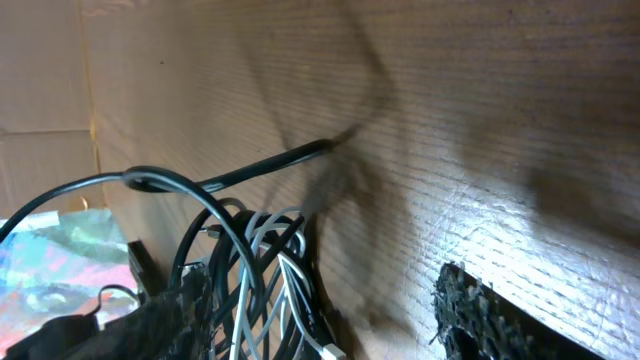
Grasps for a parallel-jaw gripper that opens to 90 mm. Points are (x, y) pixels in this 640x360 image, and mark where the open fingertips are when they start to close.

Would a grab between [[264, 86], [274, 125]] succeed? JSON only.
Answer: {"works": false, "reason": "misses"}

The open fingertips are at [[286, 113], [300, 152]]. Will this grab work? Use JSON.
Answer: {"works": false, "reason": "slips"}

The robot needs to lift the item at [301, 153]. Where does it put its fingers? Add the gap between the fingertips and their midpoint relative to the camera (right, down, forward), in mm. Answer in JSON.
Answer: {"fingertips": [[281, 142], [292, 181]], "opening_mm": 24, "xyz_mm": [-18, -10, 190]}

